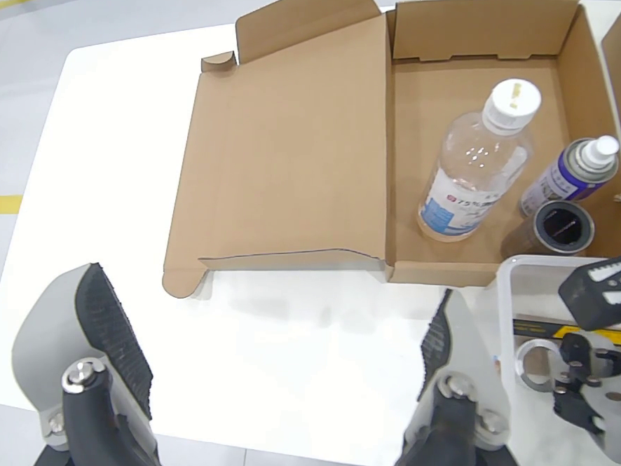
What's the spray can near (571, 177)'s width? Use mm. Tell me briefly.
Width-wise, the spray can near (571, 177) comes in at 42mm.
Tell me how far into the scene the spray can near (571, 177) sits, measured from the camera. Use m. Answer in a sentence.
The distance between the lens and the spray can near (571, 177) is 0.276m.
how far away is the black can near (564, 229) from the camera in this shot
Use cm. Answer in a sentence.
The black can near (564, 229) appears at a camera distance of 29.5cm.
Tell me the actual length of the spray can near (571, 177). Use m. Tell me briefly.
Physically, the spray can near (571, 177) is about 0.105m in length.
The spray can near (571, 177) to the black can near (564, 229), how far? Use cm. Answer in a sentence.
The real-world distance between the spray can near (571, 177) and the black can near (564, 229) is approximately 4.7cm.
